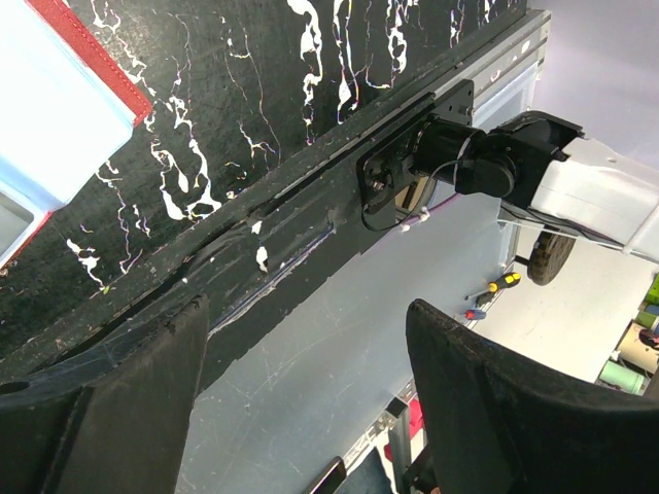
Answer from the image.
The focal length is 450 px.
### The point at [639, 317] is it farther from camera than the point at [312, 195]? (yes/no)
Yes.

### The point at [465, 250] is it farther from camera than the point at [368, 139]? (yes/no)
Yes.

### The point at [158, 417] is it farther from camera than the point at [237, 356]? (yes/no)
No.

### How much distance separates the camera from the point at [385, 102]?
Somewhere near 16.9 inches.

